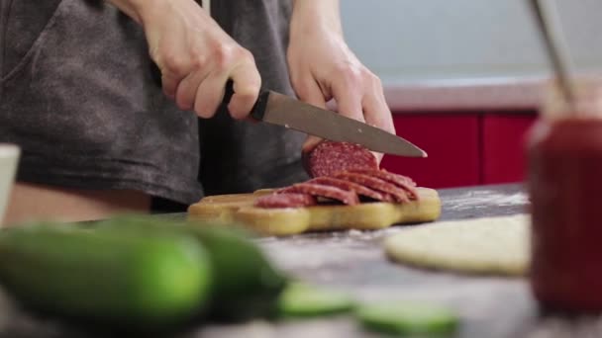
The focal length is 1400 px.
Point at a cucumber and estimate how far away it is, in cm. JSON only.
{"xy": [229, 263], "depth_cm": 99.8}
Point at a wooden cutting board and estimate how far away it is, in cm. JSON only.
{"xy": [315, 213], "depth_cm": 142.9}
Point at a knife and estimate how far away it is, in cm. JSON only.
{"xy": [317, 122], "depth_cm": 164.7}
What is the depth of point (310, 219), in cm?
142.4
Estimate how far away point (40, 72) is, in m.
1.82
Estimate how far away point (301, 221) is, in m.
1.41
